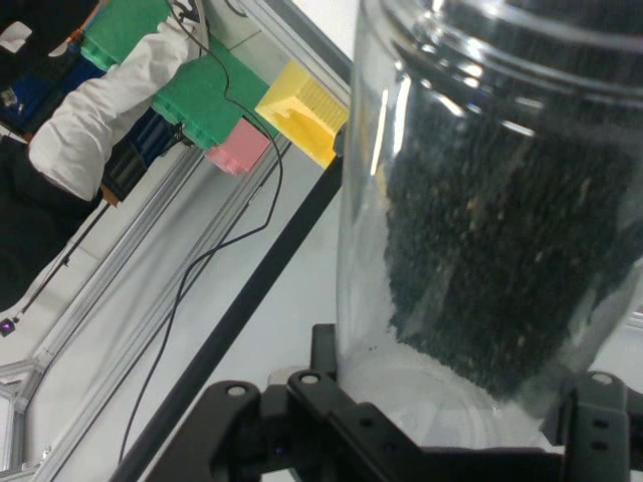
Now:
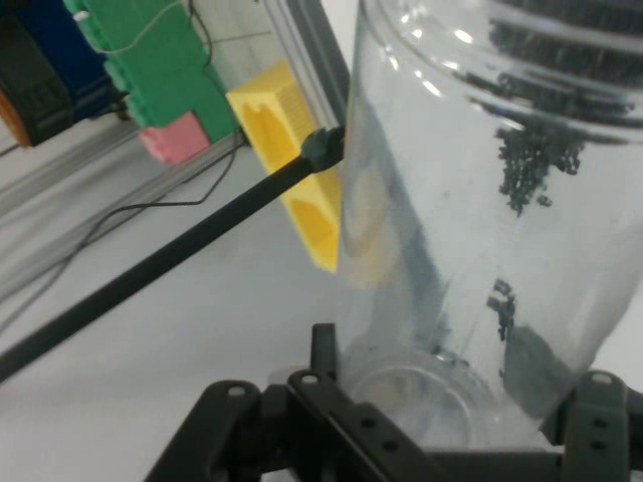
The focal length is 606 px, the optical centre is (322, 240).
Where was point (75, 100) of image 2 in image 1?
[140, 146]
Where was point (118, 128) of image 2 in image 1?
[187, 154]
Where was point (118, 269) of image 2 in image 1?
[231, 288]
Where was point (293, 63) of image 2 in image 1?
[302, 61]
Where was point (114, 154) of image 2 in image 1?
[192, 180]
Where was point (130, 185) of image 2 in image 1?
[214, 205]
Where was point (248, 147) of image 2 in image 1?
hidden
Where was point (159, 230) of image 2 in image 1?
[253, 239]
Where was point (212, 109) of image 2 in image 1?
hidden
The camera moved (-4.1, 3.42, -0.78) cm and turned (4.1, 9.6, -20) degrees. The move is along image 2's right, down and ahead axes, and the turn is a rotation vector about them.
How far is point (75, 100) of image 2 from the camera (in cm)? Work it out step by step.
In image 1: (140, 146)
Lens distortion: small
Corrected for the turn = (140, 146) rotated by (-4.1, -9.6, 20) degrees = (67, 108)
Parallax in x = 67 - 75 = -8 px, too small to triangulate
Depth by eye ≈ 246.0 cm
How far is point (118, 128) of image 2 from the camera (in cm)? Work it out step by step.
In image 1: (187, 154)
Lens distortion: small
Corrected for the turn = (187, 154) rotated by (-4.1, -9.6, 20) degrees = (112, 134)
Parallax in x = 112 - 118 = -6 px, too small to triangulate
Depth by eye ≈ 338.8 cm
